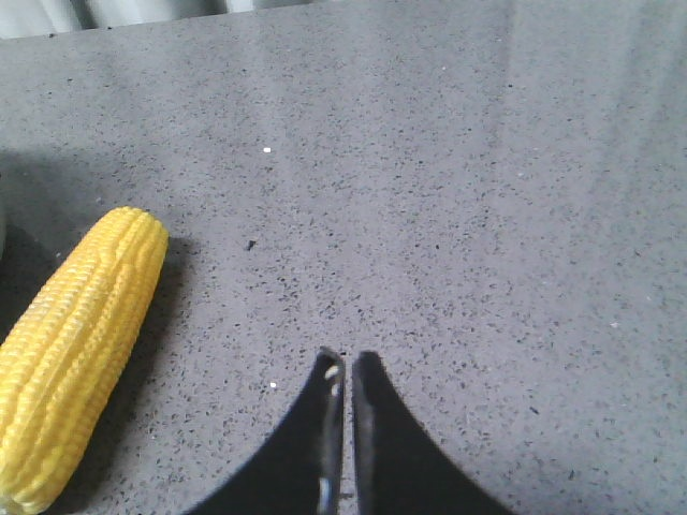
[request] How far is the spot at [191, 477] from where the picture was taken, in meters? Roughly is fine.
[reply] 0.23
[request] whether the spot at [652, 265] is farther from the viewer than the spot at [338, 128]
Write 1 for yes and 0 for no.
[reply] 0
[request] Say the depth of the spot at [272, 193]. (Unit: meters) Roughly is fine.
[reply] 0.35
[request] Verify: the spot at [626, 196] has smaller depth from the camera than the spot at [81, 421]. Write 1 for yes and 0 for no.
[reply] 0
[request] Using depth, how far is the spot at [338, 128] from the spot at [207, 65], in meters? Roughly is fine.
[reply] 0.17
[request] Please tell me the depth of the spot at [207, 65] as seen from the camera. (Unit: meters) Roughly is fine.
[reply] 0.49
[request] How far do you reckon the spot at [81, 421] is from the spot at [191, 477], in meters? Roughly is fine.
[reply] 0.05
